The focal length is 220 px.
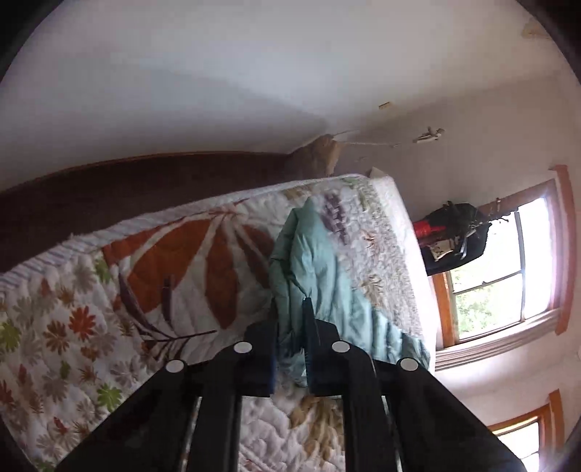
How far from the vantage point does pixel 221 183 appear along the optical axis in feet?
3.408

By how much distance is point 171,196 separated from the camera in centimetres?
80.4

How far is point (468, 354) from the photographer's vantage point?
1612mm

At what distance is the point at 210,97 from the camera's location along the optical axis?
0.557 meters

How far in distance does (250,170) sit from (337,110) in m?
0.601

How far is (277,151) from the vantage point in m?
1.363

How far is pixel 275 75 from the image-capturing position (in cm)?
56.8

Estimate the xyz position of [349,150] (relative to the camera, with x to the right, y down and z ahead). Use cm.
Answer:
(48.7, -79.7, 168.6)

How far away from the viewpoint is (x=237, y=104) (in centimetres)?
66.6

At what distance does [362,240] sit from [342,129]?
123.9 centimetres

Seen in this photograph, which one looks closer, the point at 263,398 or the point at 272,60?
the point at 263,398

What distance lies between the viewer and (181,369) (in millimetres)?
61

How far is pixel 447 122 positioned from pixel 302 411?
1993mm

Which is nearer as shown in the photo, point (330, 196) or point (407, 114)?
point (330, 196)

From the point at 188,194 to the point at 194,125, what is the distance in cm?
30.5

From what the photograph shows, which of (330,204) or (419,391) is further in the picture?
(330,204)

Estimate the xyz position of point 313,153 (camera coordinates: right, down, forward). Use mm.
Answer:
(157, -638, 1436)

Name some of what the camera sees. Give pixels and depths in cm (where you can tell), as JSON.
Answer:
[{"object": "dark wooden strip", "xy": [109, 192], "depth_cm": 58.5}, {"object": "floral quilt", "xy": [109, 320]}, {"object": "window", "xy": [508, 276]}]
